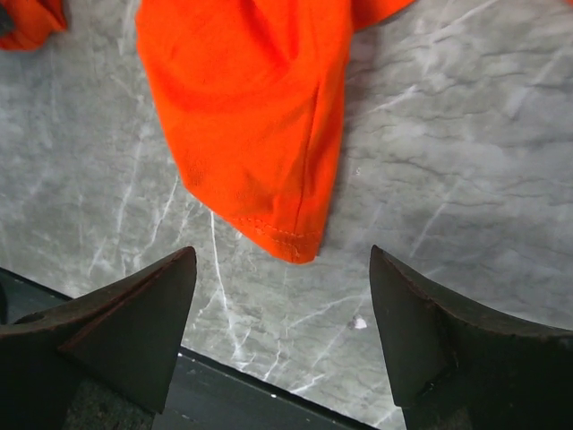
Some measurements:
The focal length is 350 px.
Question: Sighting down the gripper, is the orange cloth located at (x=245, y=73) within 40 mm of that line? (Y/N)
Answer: N

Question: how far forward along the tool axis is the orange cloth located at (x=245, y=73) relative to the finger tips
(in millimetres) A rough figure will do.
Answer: About 49 mm, forward only.

